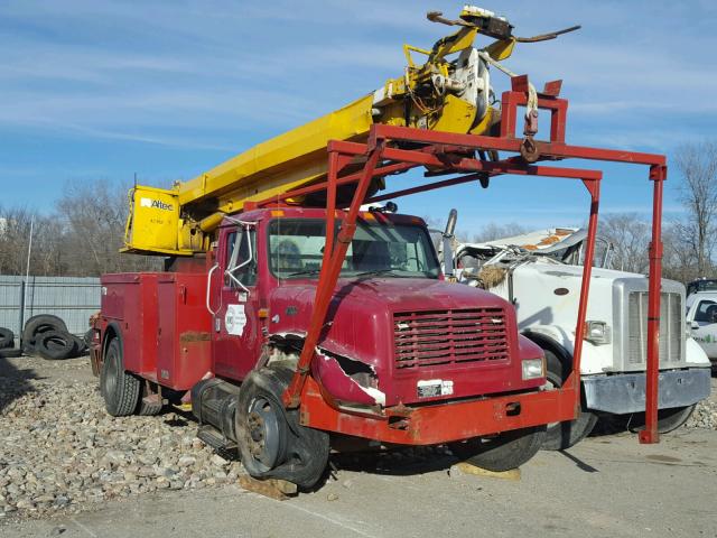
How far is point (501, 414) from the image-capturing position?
5547 mm

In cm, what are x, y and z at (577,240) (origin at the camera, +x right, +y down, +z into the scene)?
(298, -39, 1014)

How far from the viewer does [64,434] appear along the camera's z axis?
7.95 m

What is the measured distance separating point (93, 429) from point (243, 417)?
3.04m

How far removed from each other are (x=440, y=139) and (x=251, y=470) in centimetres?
297

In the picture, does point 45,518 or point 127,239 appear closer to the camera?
point 45,518

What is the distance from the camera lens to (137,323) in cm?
874

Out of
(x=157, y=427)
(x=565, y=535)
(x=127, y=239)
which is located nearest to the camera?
(x=565, y=535)

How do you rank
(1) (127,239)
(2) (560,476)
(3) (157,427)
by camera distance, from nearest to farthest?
1. (2) (560,476)
2. (3) (157,427)
3. (1) (127,239)

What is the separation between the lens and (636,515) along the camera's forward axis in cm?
568

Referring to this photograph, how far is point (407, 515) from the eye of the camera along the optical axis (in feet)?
18.1

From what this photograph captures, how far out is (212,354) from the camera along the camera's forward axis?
7.73 metres

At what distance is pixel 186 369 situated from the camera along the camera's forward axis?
7.75m

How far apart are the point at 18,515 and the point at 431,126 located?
174 inches

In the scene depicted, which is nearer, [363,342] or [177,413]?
[363,342]

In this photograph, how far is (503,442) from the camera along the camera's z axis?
21.6ft

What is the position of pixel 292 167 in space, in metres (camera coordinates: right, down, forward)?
(-0.71, -1.10, 8.11)

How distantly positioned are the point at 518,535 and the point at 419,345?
146cm

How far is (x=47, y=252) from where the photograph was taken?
40125mm

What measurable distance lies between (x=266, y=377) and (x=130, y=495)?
144cm

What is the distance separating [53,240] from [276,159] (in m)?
37.3

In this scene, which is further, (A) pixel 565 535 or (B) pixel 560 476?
(B) pixel 560 476

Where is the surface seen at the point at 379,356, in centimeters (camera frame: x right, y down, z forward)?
(15, 62, 525)
